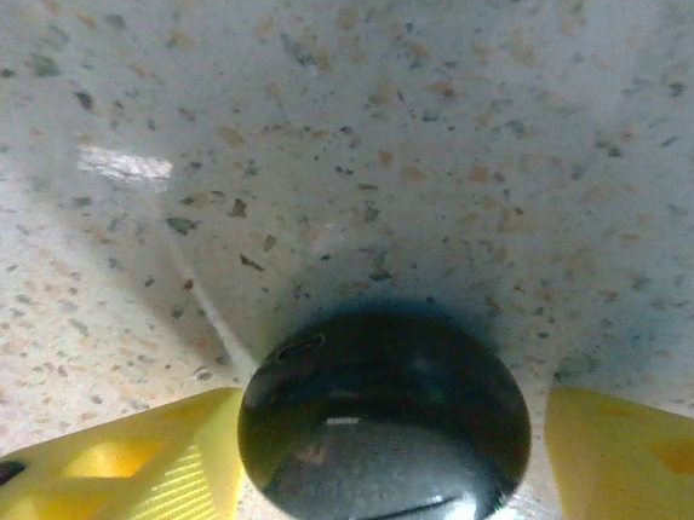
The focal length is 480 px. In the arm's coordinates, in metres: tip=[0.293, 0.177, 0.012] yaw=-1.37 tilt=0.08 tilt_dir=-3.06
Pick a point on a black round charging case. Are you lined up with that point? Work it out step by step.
Black round charging case: pixel (385, 425)
Where the gripper would land: (396, 410)
Gap right in the image ≈ -0.001 m
Gap up in the image ≈ 0.021 m, ignoring height (the point only appears below the landing spot because of the viewpoint)
Image right, in the arm's axes = (cos(yaw), sin(yaw)) = (cos(-1.37), sin(-1.37)) = (0.199, -0.980)
Image up, in the arm's axes = (-sin(yaw), cos(yaw)) = (0.980, 0.199)
Move = gap right · image right + gap up · image up = -0.001 · (0.199, -0.980) + 0.021 · (0.980, 0.199) = (0.020, 0.005) m
Target = tip + move = (0.293, 0.177) + (0.020, 0.005) = (0.313, 0.182) m
Distance to move = √(0.020² + 0.005²) = 0.021 m
Lined up (within 0.02 m)? 0.021 ≥ 0.02, so no
